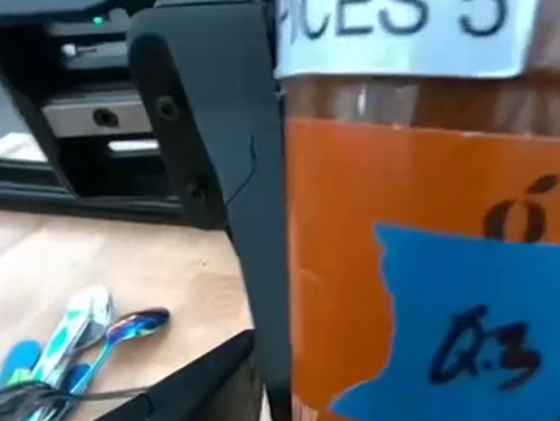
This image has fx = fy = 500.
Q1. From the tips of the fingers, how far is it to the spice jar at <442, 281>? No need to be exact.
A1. About 5 cm

